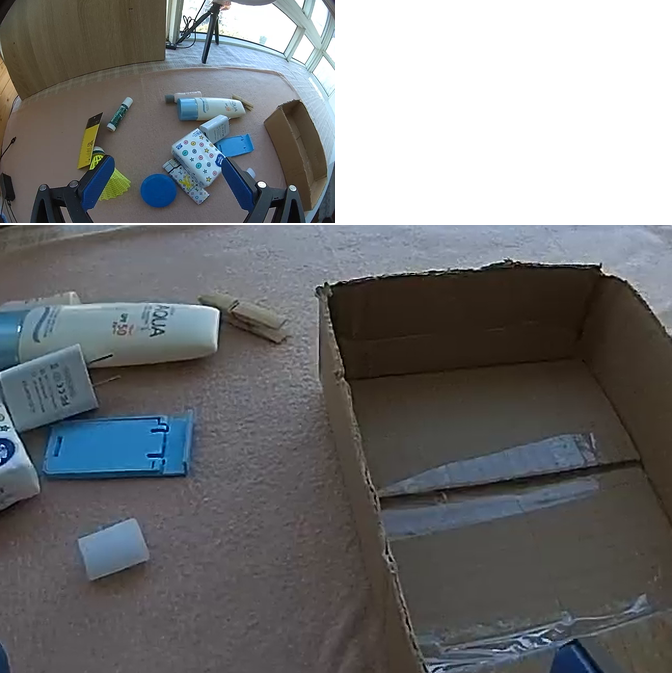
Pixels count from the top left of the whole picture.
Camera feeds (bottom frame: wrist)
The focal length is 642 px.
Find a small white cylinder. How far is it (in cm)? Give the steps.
Position in the image: (114, 549)
Endpoints: (81, 561), (145, 537)
Size in pixels = sqrt((145 - 81)^2 + (561 - 537)^2) = 68 px
Actual size: about 3.1 cm
Distance = focal length * actual size / size in pixels = 642 * 3.1 / 68 = 29.3 cm
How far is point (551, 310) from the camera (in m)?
0.33
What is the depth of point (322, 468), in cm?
31.4
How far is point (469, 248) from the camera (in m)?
0.43
